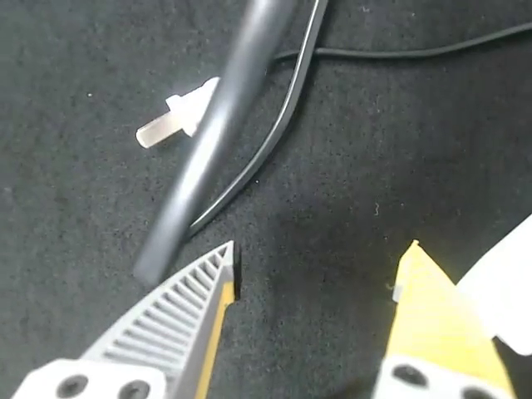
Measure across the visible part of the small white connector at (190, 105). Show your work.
Actual size ≈ 3.2 cm
Edge pixels: (154, 144), (216, 77)
Apparent size = √((216 − 154)² + (144 − 77)²) = 91 px
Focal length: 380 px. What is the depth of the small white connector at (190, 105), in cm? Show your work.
Depth = focal length × actual size ÷ apparent size = 380 × 3.2 ÷ 91 = 13.4 cm
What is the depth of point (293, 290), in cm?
14.7
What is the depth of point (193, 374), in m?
0.08
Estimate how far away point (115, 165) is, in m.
0.15
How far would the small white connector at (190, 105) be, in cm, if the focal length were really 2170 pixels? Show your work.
Depth = focal length × actual size ÷ apparent size = 2170 × 3.2 ÷ 91 = 76.3 cm
